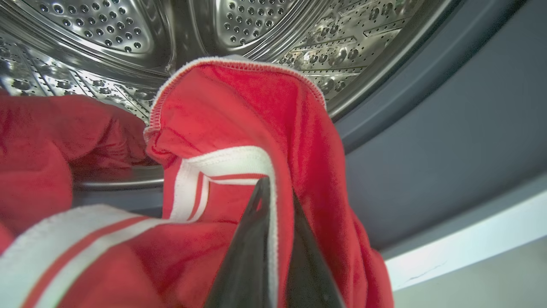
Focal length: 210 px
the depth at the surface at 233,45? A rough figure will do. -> roughly 324 mm
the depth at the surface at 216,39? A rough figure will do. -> roughly 317 mm
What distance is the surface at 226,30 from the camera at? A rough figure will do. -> roughly 312 mm
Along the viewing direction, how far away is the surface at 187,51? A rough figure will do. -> roughly 317 mm
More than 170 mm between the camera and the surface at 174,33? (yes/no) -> yes
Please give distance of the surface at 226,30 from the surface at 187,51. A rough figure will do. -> roughly 67 mm
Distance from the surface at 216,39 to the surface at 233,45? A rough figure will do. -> roughly 27 mm
